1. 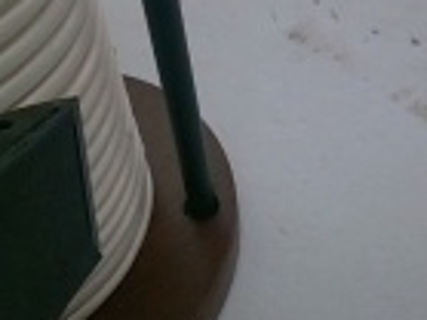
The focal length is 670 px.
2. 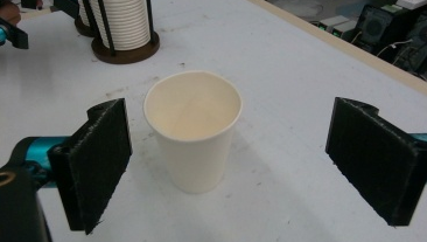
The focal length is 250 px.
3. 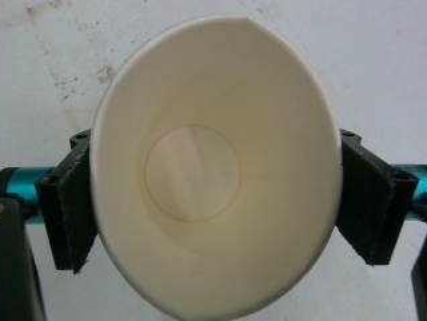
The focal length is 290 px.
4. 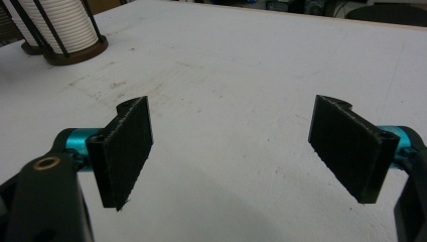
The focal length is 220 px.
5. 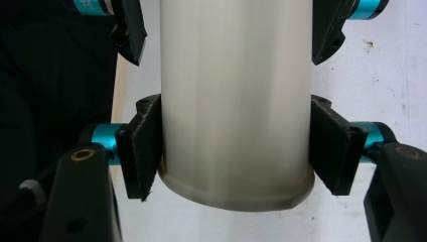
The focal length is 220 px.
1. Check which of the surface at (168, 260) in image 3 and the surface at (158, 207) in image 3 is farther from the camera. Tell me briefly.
Looks like the surface at (158, 207) in image 3.
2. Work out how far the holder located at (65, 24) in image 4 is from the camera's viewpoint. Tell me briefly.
Approximately 34.3cm.
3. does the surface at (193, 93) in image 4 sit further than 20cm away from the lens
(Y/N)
Y
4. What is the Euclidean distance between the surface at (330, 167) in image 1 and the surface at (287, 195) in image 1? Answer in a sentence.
My estimate is 1.5cm.
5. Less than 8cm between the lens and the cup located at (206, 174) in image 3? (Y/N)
N
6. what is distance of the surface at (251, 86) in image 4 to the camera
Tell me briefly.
Estimated at 25.7cm.
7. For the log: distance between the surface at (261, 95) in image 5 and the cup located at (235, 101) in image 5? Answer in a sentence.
It comes to 0.8cm.
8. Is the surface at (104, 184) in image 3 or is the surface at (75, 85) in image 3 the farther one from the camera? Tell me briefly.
the surface at (75, 85) in image 3
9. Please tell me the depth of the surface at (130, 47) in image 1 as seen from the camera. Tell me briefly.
About 22.6cm.
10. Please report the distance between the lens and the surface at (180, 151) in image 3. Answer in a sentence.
It's 12.9cm away.
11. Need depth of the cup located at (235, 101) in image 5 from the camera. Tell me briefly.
Depth: 6.3cm.
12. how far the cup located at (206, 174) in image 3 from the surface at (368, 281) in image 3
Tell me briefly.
11.7cm
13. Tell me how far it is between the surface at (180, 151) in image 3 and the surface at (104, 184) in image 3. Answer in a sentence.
The distance is about 5.1cm.
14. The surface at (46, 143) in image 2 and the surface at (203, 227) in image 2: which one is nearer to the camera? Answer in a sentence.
That's the surface at (46, 143) in image 2.
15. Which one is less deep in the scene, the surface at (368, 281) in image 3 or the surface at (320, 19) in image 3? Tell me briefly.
the surface at (368, 281) in image 3
